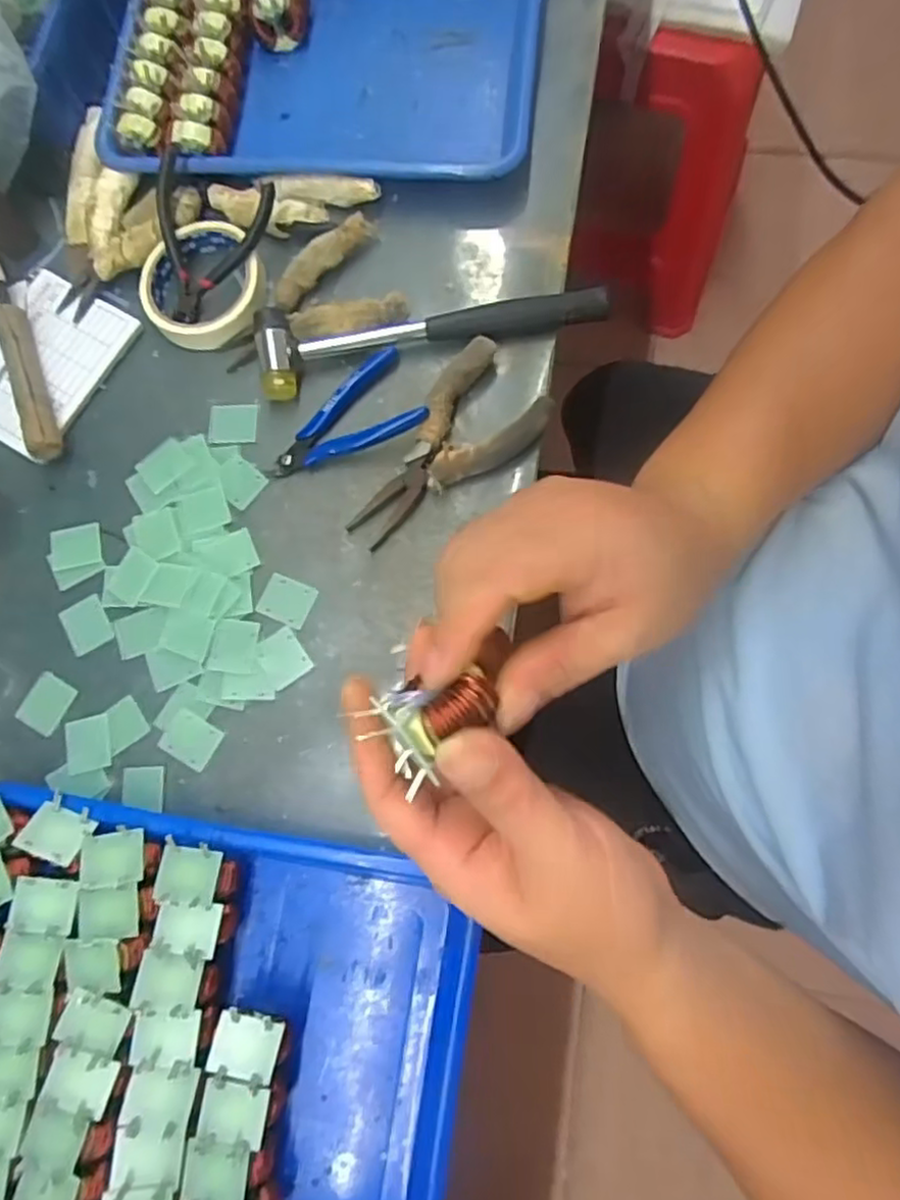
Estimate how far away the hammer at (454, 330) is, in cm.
49.0
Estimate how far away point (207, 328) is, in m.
0.495
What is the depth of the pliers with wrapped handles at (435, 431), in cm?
47.4
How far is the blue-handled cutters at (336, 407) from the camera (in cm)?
48.3
